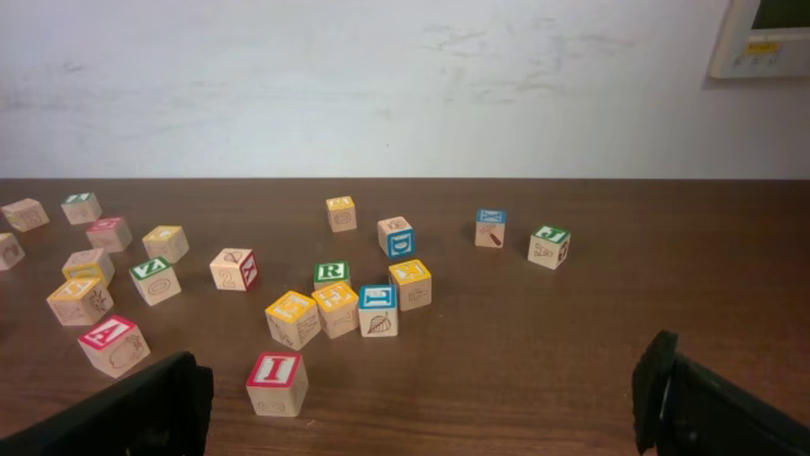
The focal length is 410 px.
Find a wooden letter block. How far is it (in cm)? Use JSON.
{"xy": [294, 322], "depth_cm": 31.9}
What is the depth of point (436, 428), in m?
0.27
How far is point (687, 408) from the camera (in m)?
0.07
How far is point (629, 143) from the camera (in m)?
0.57
